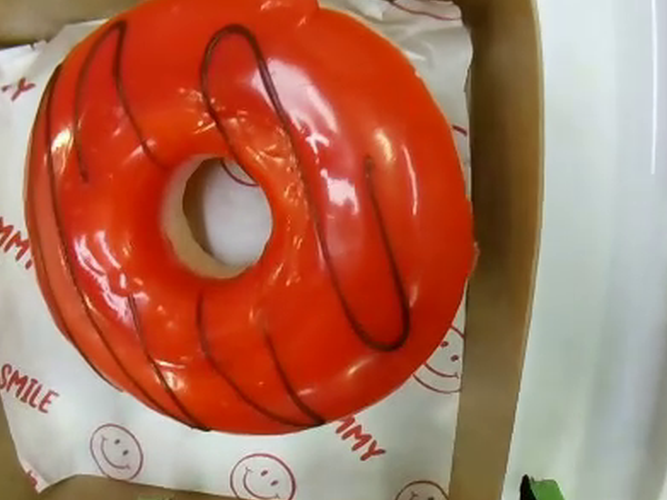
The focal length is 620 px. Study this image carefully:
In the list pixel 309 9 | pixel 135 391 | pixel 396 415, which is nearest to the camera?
pixel 309 9

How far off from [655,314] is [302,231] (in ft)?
0.27

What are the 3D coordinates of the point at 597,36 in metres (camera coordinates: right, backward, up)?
(0.057, -0.121, 0.047)

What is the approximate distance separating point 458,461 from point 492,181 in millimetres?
68

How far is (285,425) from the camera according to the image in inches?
4.69

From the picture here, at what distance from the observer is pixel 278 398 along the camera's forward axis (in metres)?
0.11

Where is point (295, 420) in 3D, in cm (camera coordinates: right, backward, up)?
(-0.7, -11.7, -3.3)

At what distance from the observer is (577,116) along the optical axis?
125mm

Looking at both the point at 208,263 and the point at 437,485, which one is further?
the point at 437,485

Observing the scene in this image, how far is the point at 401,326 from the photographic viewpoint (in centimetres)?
10.9

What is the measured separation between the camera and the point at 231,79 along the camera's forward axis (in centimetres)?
10.0

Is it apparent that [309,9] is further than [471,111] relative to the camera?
No

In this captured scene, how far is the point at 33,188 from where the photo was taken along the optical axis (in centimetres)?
11.4

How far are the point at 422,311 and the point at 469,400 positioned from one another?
0.124 feet

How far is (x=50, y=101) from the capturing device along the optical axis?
11.0 cm

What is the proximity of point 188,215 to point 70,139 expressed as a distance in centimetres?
4.0

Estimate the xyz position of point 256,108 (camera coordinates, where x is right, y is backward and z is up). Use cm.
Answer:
(-1.2, -10.1, 2.4)

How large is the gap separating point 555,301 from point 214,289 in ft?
0.25

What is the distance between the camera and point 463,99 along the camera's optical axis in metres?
0.12

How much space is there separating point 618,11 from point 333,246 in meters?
0.08

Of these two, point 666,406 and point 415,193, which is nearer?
point 415,193

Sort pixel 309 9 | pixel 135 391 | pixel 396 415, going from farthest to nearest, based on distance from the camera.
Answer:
pixel 396 415
pixel 135 391
pixel 309 9

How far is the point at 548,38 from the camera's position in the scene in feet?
0.41
